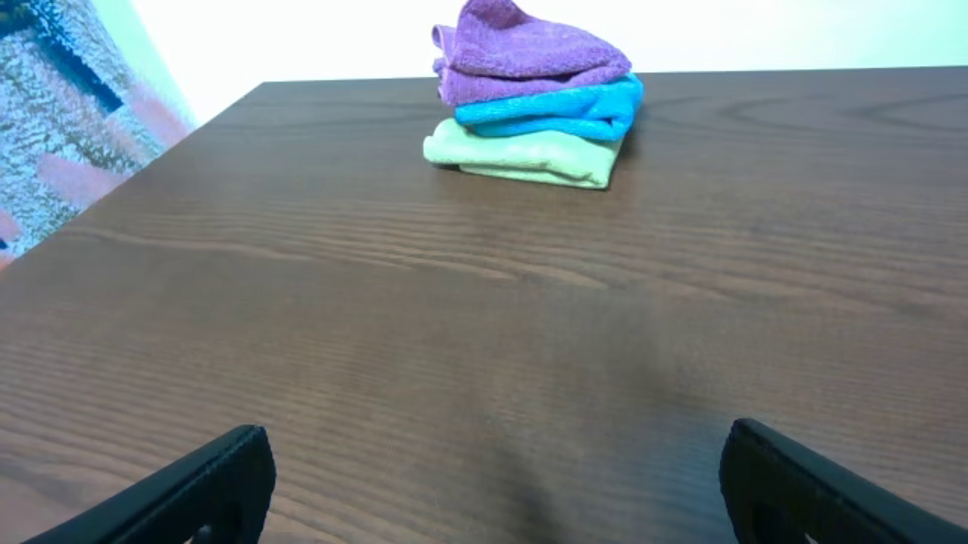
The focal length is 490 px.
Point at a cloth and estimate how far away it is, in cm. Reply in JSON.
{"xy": [549, 157], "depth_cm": 38.3}
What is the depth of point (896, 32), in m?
0.488
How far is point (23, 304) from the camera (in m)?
0.380
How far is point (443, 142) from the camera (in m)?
0.421
